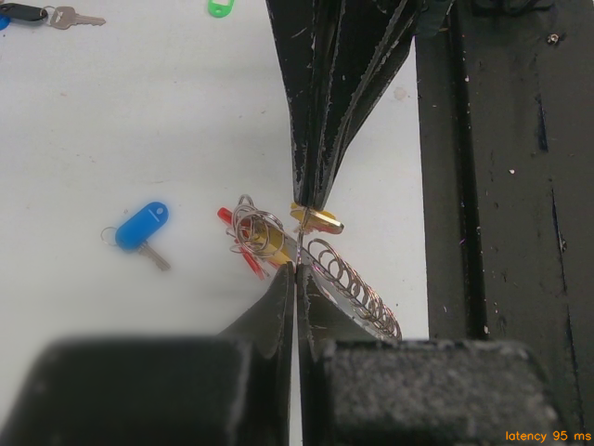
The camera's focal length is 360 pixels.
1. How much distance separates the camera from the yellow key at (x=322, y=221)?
Somewhere near 15.5 cm.
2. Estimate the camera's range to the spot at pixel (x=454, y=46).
Depth: 33.4 cm.
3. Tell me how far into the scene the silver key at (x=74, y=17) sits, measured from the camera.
Its depth is about 35.2 cm.
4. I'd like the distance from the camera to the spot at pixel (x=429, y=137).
It's roughly 31.4 cm from the lens.
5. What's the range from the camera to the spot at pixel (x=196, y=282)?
28.9 cm.
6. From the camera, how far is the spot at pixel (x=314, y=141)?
The camera is 12.6 cm from the spot at pixel (x=314, y=141).
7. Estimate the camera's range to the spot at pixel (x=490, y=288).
The camera is 27.8 cm from the spot at pixel (x=490, y=288).
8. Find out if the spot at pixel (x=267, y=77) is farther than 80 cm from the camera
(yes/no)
No
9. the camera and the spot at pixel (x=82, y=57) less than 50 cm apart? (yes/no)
Yes
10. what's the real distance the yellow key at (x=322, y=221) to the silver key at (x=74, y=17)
Approximately 36.4 cm.
